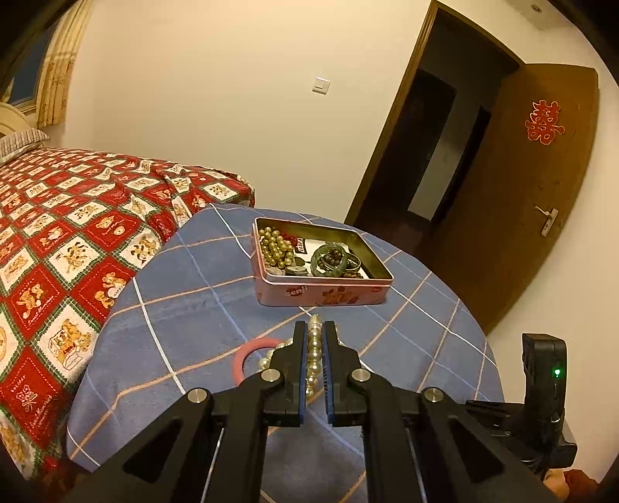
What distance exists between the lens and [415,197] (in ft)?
10.04

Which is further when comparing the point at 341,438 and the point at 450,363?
the point at 450,363

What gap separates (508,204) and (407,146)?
2061 mm

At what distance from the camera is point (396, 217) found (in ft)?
10.61

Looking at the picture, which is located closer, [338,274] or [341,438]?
[341,438]

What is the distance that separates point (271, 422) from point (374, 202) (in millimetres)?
3322

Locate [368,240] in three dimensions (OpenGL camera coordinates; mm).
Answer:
(130, 60, -535)

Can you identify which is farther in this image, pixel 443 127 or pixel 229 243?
pixel 443 127

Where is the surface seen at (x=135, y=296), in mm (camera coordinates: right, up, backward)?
(-200, -34, -214)

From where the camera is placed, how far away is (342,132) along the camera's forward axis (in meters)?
1.29

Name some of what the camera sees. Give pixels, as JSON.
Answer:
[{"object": "cream pearl bead necklace", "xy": [314, 350]}]

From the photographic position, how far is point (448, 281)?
4.899 ft

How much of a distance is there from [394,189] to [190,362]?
3.29 metres

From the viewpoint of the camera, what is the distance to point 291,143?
134.2 centimetres

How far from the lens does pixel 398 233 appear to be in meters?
2.79

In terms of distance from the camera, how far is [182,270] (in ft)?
0.92

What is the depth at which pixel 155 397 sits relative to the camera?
146mm

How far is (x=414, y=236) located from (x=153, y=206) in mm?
3090
